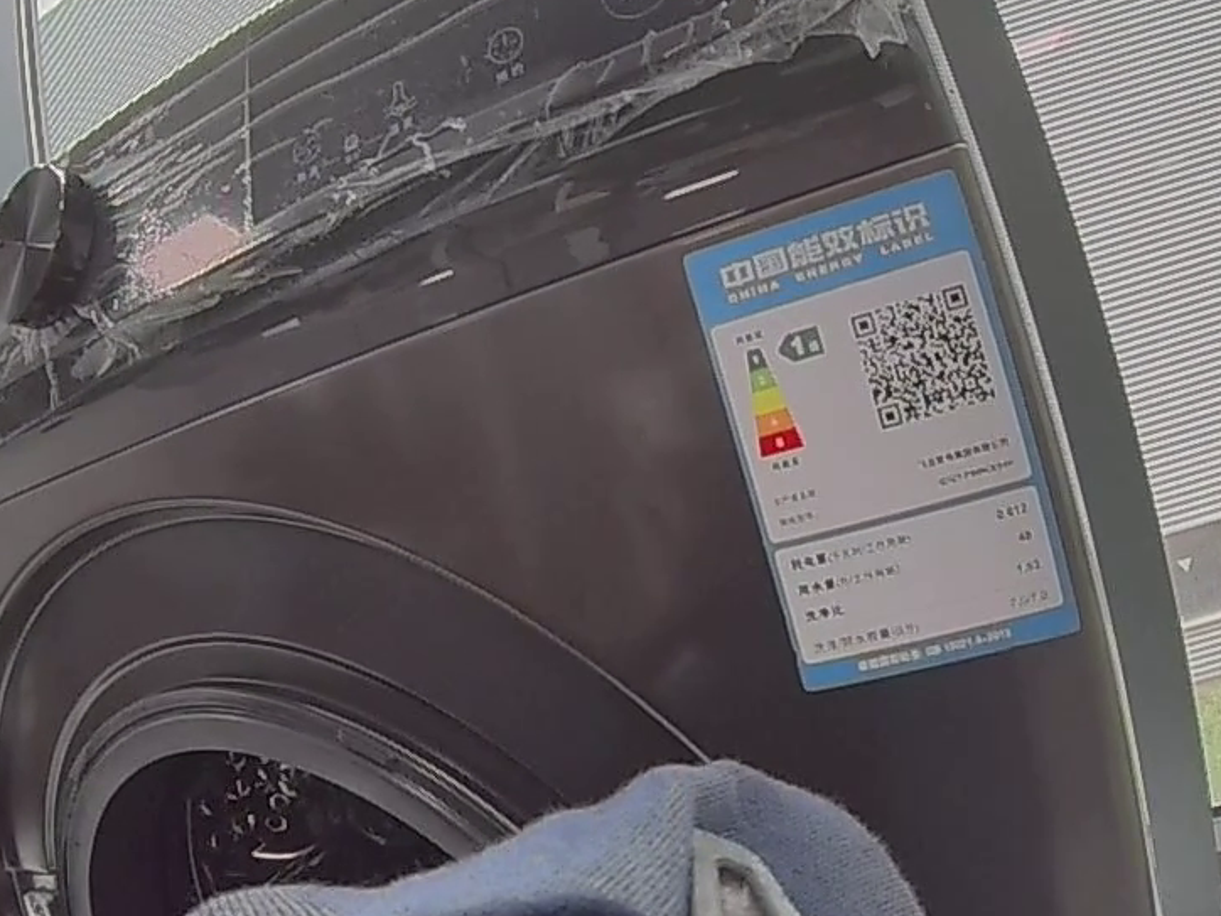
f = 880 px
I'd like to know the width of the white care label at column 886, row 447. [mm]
66 millimetres

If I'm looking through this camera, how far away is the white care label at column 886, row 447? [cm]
19.8 centimetres

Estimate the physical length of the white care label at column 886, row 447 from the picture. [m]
0.109 metres

